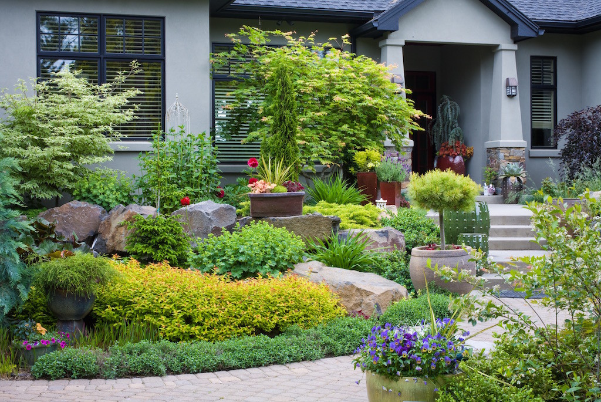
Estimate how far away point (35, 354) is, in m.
5.023
